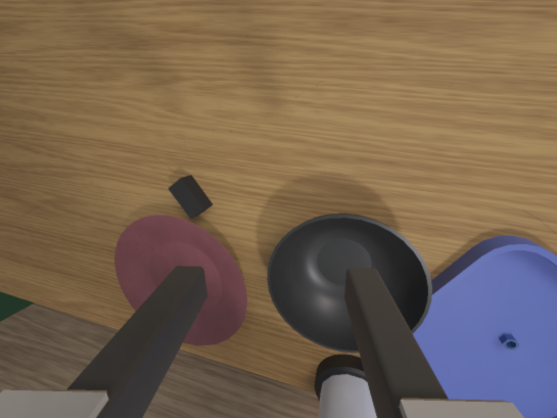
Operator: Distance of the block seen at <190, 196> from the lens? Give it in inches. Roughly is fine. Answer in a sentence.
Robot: The block seen at <190, 196> has a depth from the camera of 11 inches.
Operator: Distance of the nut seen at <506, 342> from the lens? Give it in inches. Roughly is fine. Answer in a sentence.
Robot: The nut seen at <506, 342> has a depth from the camera of 9 inches.
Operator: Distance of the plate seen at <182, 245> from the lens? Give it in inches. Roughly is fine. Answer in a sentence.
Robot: The plate seen at <182, 245> has a depth from the camera of 12 inches.
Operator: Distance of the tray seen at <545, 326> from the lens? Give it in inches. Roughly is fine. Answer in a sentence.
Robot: The tray seen at <545, 326> has a depth from the camera of 9 inches.
